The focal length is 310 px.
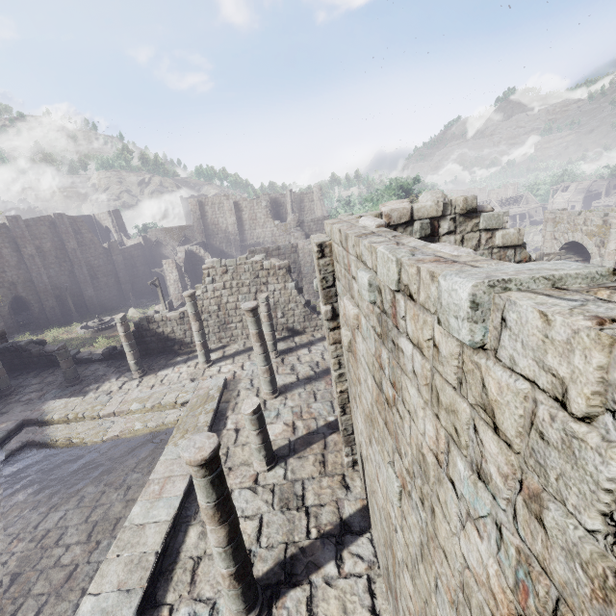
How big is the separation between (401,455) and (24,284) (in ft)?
143

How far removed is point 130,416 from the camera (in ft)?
42.0

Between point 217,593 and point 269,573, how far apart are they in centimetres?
109

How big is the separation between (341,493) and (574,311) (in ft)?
28.1

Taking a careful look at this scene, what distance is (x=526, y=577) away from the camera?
150 cm

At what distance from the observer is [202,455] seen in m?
4.65

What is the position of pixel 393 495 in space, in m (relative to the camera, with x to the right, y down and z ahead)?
(1.10, 2.41, 3.97)

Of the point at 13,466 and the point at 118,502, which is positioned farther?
the point at 13,466

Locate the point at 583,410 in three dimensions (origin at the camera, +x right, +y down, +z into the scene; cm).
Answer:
(97, 36, 109)

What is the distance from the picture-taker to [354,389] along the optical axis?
21.2 ft

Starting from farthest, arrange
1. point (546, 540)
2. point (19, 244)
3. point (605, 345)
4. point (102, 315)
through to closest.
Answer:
point (102, 315), point (19, 244), point (546, 540), point (605, 345)

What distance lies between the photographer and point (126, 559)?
6875 mm

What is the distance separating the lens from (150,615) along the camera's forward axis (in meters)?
6.11

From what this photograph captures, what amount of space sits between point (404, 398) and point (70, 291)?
136ft

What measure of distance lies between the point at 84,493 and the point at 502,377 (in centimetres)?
1238

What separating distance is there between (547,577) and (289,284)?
16.3 meters

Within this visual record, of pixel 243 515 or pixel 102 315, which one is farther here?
pixel 102 315

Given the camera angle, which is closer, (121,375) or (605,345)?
(605,345)

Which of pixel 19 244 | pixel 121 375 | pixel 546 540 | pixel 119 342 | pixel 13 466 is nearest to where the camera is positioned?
pixel 546 540

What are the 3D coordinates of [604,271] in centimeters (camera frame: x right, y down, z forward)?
(151, -18, 156)

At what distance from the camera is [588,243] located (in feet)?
68.4

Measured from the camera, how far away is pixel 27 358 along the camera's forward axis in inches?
706

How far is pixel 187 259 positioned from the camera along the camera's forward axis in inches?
1468
